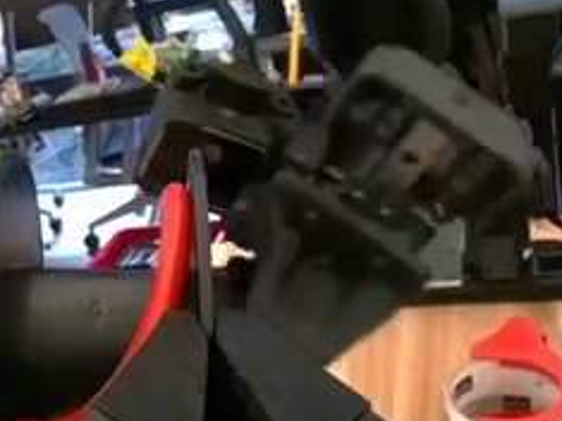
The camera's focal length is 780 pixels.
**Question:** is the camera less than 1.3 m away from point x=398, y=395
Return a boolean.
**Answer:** true

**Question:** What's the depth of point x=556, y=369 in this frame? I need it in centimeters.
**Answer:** Its depth is about 55.8 cm.

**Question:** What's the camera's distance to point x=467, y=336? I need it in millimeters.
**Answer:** It's roughly 720 mm from the lens.

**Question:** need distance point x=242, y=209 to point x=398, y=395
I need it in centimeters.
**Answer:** Best guess: 42.9 cm.

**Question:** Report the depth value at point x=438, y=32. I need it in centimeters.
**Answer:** Roughly 32.3 cm from the viewpoint.

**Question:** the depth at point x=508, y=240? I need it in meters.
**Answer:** About 0.753 m.

